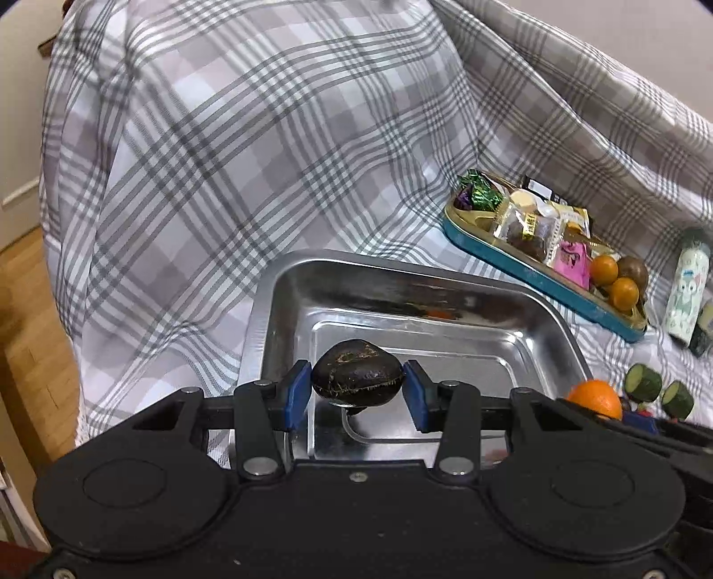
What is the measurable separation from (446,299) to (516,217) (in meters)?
0.155

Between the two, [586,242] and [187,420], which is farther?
[586,242]

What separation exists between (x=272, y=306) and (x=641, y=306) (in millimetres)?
436

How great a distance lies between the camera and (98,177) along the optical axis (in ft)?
0.623

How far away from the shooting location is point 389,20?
293 mm

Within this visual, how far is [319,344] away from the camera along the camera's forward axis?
8.60 inches

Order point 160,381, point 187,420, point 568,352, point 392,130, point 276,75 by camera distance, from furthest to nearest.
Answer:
1. point 392,130
2. point 568,352
3. point 276,75
4. point 160,381
5. point 187,420

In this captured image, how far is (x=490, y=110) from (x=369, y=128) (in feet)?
0.896

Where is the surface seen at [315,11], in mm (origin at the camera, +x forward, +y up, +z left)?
(226, 258, 41)

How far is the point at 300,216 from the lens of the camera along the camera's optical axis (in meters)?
0.275

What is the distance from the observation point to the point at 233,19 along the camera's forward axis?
7.05 inches

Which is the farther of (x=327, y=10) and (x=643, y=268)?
(x=643, y=268)

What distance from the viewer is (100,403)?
0.162 meters

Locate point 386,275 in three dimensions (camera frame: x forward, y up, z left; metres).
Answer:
(0.245, 0.011, -0.019)

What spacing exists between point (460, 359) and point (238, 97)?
25.0 centimetres

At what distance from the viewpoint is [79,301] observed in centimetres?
18.9

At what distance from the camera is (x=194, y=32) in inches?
6.45

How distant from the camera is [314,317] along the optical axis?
0.233 metres

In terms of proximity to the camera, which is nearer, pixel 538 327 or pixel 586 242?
pixel 538 327

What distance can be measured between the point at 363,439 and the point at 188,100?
0.782ft

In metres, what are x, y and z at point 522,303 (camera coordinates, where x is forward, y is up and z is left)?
(0.265, -0.012, -0.141)

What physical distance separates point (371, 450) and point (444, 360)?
0.090m

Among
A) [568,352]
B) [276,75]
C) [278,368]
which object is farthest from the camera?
[568,352]
